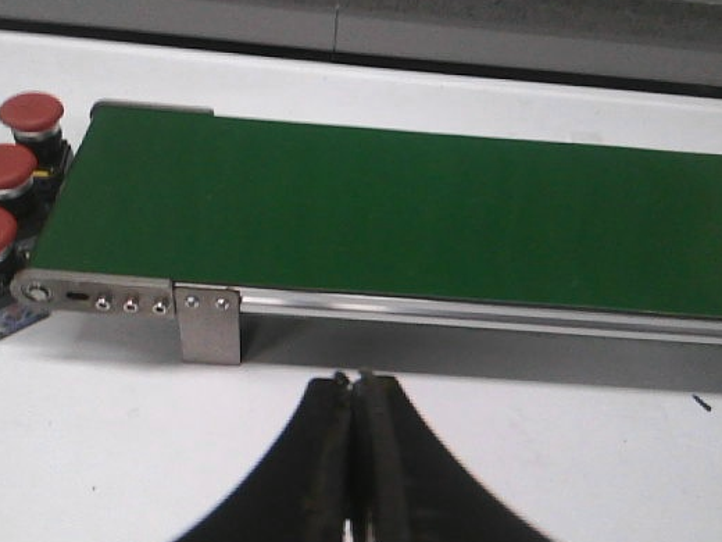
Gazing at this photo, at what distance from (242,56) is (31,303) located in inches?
14.12

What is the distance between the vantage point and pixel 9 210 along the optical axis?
15.71 inches

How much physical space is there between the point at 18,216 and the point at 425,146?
0.842ft

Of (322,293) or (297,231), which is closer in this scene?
(322,293)

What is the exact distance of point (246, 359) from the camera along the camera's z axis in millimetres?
406

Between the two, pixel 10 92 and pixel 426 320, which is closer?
pixel 426 320

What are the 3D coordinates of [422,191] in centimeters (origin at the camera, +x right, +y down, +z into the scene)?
(3.8, -5.0, 42.2)

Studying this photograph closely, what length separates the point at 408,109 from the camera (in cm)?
60.2

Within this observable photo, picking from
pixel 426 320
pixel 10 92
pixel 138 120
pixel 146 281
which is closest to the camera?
pixel 146 281

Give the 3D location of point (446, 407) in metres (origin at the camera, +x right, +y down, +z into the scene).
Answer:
(0.050, 0.080, 0.399)

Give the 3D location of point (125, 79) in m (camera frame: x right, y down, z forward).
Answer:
(-0.202, -0.164, 0.585)

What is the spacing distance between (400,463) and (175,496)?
0.960ft

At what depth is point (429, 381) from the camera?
1.346ft

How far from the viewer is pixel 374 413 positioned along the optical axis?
0.338ft

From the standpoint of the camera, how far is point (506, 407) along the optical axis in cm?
40.4

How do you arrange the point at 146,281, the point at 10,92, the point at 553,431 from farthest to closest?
the point at 10,92
the point at 553,431
the point at 146,281

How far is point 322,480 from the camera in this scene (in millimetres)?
85

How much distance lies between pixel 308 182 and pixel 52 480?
214 millimetres

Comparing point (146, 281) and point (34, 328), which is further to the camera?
point (34, 328)

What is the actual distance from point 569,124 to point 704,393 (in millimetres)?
278

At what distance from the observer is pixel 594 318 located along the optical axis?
14.61 inches

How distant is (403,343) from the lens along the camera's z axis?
426 mm

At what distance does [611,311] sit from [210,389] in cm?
22.7
